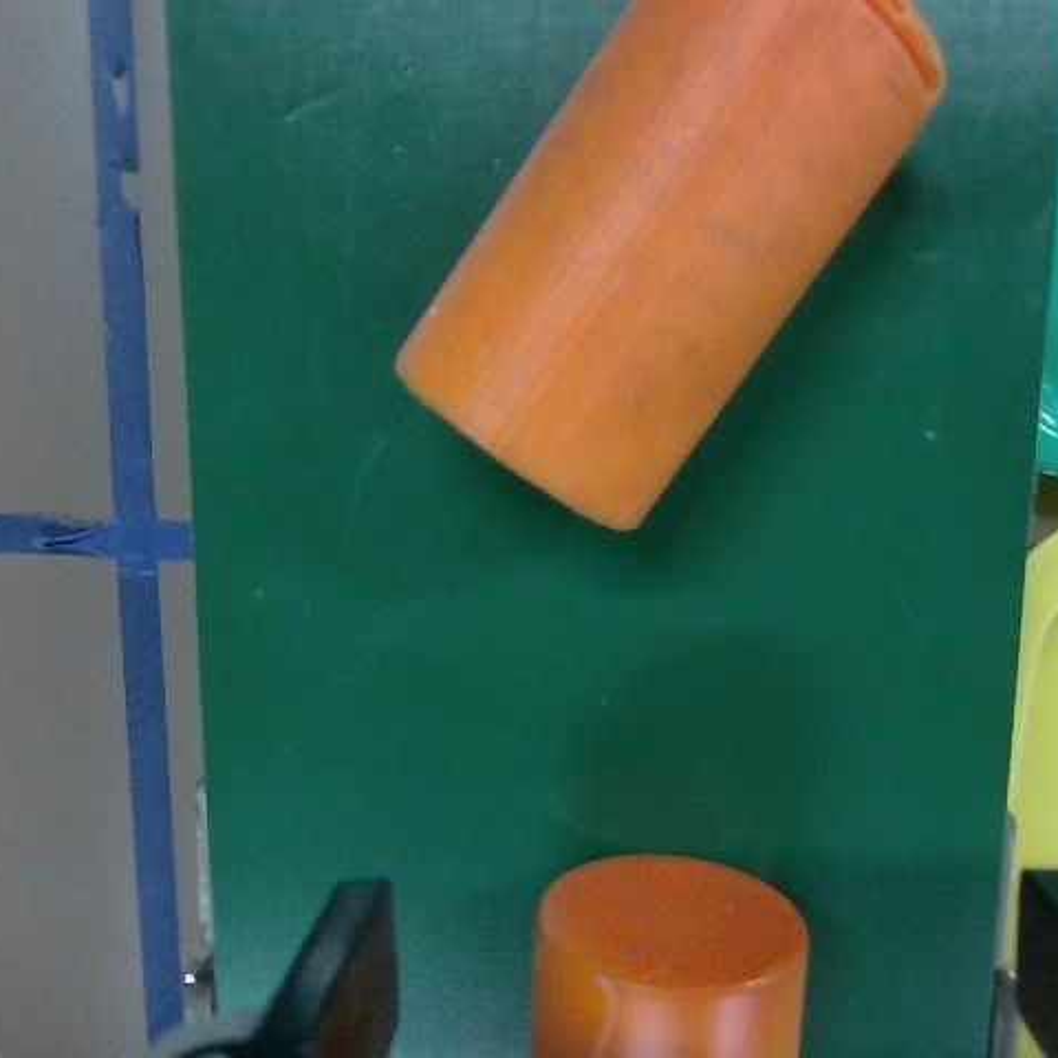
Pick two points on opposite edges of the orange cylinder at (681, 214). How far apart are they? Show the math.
True size ≈ 4.3 cm
Opposite edges: (554, 124), (799, 299)
Size in pixels = √((799 − 554)² + (299 − 124)²) = 301 px
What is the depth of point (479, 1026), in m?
0.20
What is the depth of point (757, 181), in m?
0.14
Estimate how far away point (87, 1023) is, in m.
0.28
